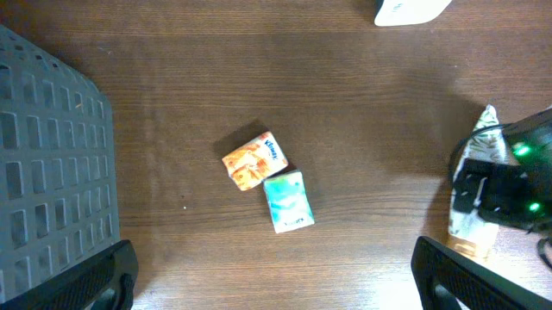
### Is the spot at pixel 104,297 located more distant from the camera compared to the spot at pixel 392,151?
No

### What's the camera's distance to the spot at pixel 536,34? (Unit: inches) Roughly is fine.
16

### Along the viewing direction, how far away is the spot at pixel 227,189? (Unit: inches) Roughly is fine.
16

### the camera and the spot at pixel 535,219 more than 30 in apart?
No

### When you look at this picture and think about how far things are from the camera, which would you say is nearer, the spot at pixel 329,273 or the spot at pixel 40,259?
spot at pixel 40,259

